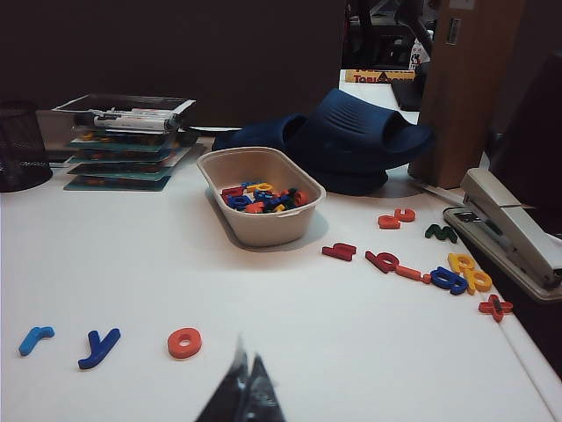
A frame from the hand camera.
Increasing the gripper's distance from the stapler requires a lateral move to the left.
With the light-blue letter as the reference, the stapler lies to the right in the picture.
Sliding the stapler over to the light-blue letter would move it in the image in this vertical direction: down.
